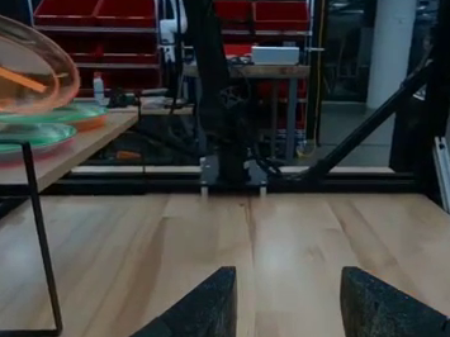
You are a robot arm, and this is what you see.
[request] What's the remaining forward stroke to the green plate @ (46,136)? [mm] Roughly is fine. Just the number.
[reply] 344
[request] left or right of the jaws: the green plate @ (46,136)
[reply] left
